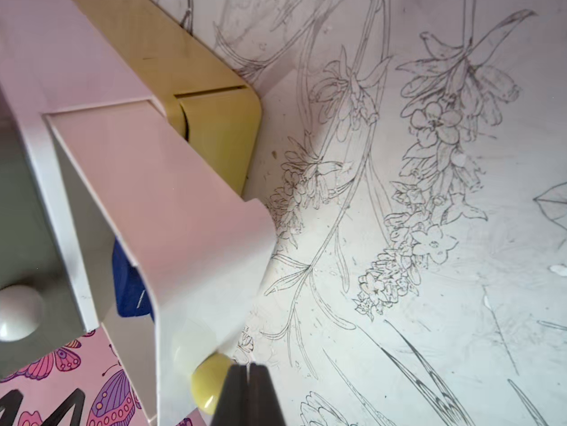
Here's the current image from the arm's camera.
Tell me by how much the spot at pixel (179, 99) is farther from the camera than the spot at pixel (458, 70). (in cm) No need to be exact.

Roughly 4 cm

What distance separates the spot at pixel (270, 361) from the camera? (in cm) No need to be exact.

Roughly 34 cm

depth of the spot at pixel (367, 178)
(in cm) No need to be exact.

Roughly 18 cm

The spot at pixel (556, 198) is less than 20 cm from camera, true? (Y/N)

Y

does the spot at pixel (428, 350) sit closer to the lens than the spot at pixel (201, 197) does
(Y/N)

N

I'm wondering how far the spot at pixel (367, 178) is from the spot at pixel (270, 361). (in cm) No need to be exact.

Roughly 24 cm

